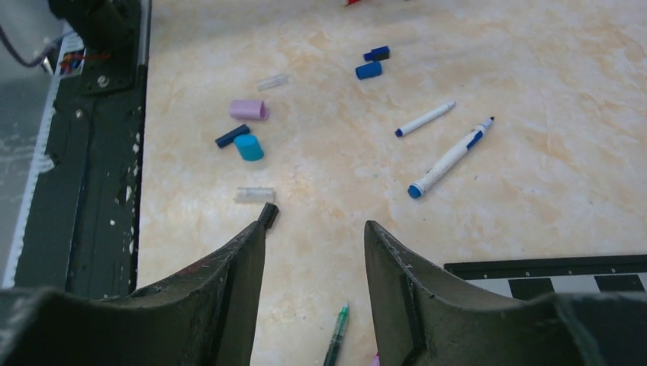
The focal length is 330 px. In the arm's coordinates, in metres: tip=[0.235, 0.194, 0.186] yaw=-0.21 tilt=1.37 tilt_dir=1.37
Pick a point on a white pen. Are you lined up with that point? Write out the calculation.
White pen: at (416, 190)
Going straight down, the gripper lands at: (326, 299)
Offset right in the picture ≈ 0.093 m
Offset up in the picture ≈ 0.103 m
Picture right, in the arm's axes = (cos(yaw), sin(yaw)) = (cos(-0.21), sin(-0.21)) = (0.978, -0.208)
Picture up, in the arm's axes = (-sin(yaw), cos(yaw)) = (0.208, 0.978)
Move = offset right × picture right + offset up × picture up = 0.093 × (0.978, -0.208) + 0.103 × (0.208, 0.978) = (0.112, 0.081) m
Goal = tip + move = (0.235, 0.194) + (0.112, 0.081) = (0.347, 0.275) m
Distance to move = √(0.112² + 0.081²) = 0.138 m
Lined up (within 0.02 m)? 0.138 ≥ 0.02, so no
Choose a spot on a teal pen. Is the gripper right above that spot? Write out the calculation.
Teal pen: at (342, 319)
Going straight down, the gripper lands at: (326, 299)
Offset right in the picture ≈ 0.014 m
Offset up in the picture ≈ -0.018 m
Picture right, in the arm's axes = (cos(yaw), sin(yaw)) = (cos(-0.21), sin(-0.21)) = (0.978, -0.208)
Picture up, in the arm's axes = (-sin(yaw), cos(yaw)) = (0.208, 0.978)
Move = offset right × picture right + offset up × picture up = 0.014 × (0.978, -0.208) + (-0.018) × (0.208, 0.978) = (0.010, -0.021) m
Goal = tip + move = (0.235, 0.194) + (0.010, -0.021) = (0.245, 0.173) m
Distance to move = √(0.010² + (-0.021)²) = 0.023 m
Lined up (within 0.02 m)? 0.023 ≥ 0.02, so no
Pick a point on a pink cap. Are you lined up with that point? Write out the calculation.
Pink cap: at (246, 110)
Going straight down, the gripper lands at: (326, 299)
Offset right in the picture ≈ -0.093 m
Offset up in the picture ≈ 0.211 m
Picture right, in the arm's axes = (cos(yaw), sin(yaw)) = (cos(-0.21), sin(-0.21)) = (0.978, -0.208)
Picture up, in the arm's axes = (-sin(yaw), cos(yaw)) = (0.208, 0.978)
Move = offset right × picture right + offset up × picture up = -0.093 × (0.978, -0.208) + 0.211 × (0.208, 0.978) = (-0.047, 0.226) m
Goal = tip + move = (0.235, 0.194) + (-0.047, 0.226) = (0.188, 0.420) m
Distance to move = √((-0.047)² + 0.226²) = 0.231 m
Lined up (within 0.02 m)? 0.231 ≥ 0.02, so no
